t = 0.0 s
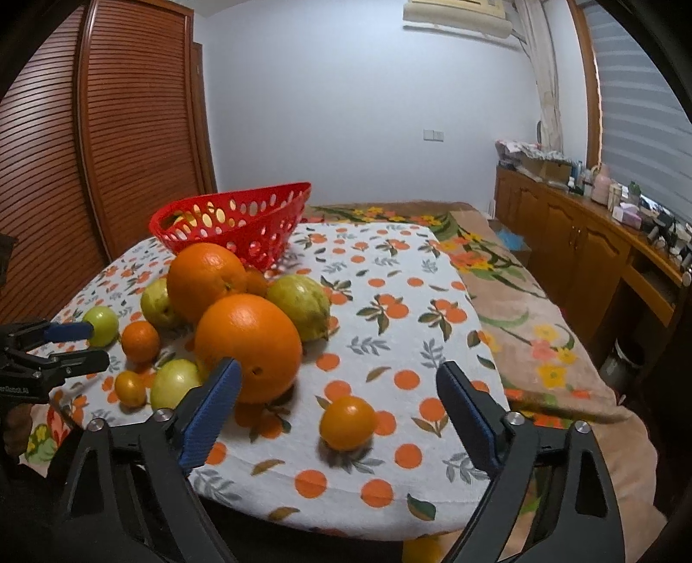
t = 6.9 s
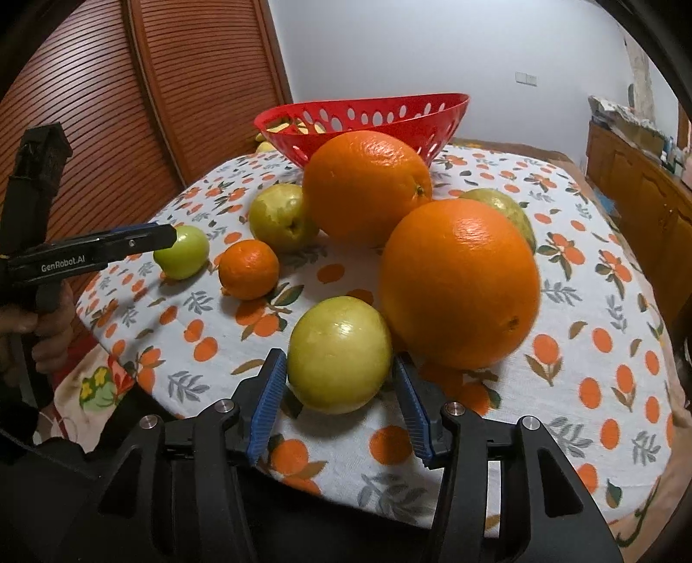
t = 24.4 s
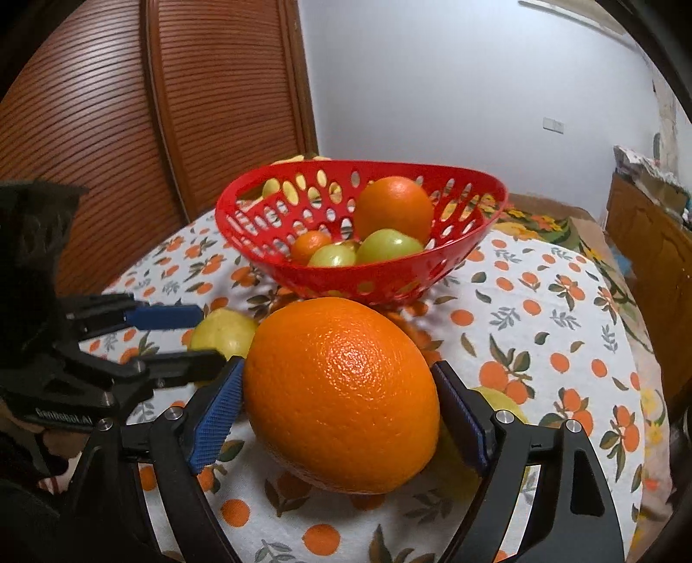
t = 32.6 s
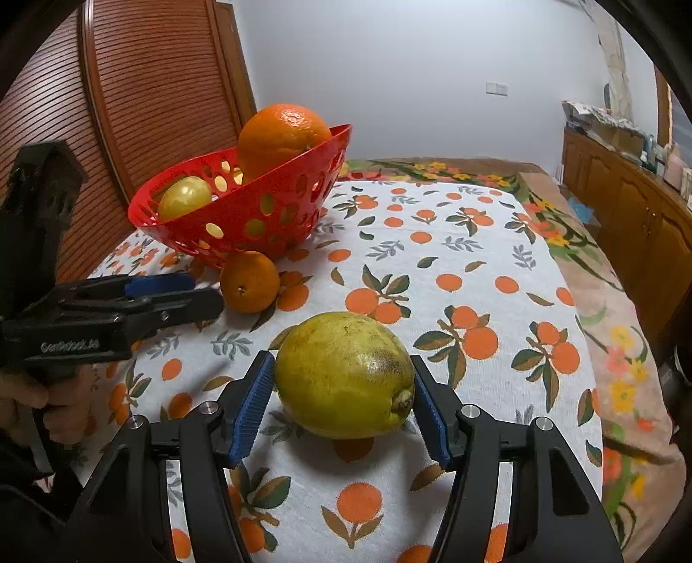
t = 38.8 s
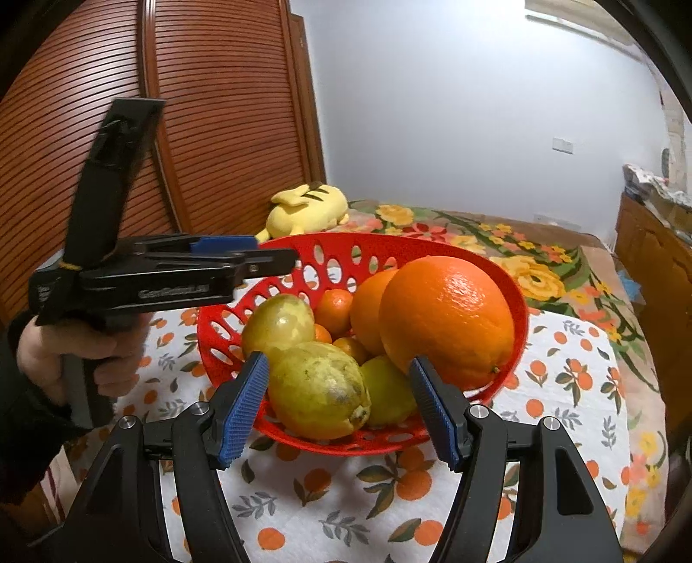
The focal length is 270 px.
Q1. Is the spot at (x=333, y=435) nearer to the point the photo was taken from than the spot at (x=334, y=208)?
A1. yes

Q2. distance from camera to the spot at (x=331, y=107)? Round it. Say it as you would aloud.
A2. one hundred eighty-seven centimetres

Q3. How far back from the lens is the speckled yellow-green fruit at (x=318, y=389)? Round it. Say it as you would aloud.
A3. thirteen centimetres

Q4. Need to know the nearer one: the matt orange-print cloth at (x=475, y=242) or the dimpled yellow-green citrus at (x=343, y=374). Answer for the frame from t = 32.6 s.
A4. the dimpled yellow-green citrus

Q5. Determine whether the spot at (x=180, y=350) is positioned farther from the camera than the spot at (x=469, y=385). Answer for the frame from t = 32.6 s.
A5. yes

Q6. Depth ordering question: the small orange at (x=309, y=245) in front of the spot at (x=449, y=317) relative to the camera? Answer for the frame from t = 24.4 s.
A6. no

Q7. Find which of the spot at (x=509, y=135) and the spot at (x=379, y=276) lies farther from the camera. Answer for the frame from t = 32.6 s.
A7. the spot at (x=509, y=135)

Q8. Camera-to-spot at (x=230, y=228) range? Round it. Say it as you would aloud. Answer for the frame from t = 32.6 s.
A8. eighteen centimetres

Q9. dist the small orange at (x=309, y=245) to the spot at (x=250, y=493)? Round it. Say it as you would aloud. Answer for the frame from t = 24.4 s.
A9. twenty-one centimetres

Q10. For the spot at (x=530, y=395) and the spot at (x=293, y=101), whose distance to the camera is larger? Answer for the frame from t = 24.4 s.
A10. the spot at (x=293, y=101)

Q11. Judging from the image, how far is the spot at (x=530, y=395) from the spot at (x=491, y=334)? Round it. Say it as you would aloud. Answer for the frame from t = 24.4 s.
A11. six centimetres

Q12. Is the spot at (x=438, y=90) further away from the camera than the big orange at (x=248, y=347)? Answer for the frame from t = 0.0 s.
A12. yes

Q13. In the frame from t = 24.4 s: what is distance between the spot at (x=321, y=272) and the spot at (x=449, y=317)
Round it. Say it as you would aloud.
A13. fourteen centimetres

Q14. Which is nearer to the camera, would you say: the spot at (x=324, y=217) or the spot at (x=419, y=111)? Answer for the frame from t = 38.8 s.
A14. the spot at (x=324, y=217)

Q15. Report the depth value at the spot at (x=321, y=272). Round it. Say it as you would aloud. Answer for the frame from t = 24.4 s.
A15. fourteen centimetres

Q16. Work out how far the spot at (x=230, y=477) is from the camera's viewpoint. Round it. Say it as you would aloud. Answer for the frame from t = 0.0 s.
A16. fourteen centimetres

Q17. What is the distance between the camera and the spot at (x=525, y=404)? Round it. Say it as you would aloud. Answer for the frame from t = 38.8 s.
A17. nineteen centimetres

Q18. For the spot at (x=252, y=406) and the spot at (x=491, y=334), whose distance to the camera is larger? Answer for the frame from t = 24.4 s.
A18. the spot at (x=491, y=334)

